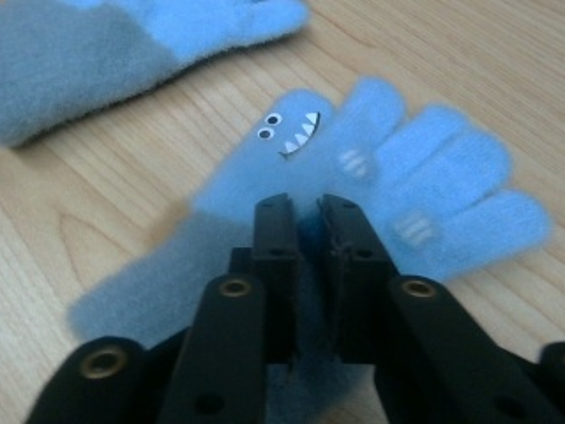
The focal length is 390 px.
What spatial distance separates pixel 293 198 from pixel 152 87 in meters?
0.07

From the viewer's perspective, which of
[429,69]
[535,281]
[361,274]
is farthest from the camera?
[429,69]

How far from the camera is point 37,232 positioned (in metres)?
0.11

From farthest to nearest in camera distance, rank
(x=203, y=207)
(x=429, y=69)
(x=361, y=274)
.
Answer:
(x=429, y=69) → (x=203, y=207) → (x=361, y=274)

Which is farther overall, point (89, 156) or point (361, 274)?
point (89, 156)

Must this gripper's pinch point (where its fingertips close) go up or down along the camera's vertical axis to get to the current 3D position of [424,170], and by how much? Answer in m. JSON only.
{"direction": "up", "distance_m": 0.019}

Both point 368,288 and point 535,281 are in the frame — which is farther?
point 535,281

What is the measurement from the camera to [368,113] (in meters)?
0.13

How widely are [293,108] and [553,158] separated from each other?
0.10 meters

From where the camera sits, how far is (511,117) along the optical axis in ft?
0.49

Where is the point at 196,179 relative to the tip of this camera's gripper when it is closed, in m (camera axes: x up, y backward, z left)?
(0.017, -0.008, 0.031)

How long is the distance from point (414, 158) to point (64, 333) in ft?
0.37

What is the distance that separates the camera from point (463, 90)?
151 mm

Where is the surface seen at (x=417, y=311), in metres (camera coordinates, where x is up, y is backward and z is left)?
(-0.017, -0.066, -0.023)

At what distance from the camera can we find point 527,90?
0.15 metres

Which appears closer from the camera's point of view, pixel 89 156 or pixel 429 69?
pixel 89 156

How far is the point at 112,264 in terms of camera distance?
0.353 feet

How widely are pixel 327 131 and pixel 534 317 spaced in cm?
8.2

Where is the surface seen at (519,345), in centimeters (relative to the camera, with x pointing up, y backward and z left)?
(-3.8, -11.1, -6.7)

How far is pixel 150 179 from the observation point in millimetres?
120

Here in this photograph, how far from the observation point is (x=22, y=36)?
118mm

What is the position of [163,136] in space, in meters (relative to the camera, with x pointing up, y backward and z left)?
(0.025, -0.128, 0.040)

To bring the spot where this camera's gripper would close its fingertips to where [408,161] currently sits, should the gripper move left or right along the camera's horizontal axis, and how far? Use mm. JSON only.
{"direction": "right", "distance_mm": 35}

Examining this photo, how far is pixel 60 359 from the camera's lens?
0.315 ft

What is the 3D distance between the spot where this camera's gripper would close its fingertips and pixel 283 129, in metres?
0.03

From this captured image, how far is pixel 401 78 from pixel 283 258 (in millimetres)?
108

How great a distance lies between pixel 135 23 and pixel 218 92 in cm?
3.8
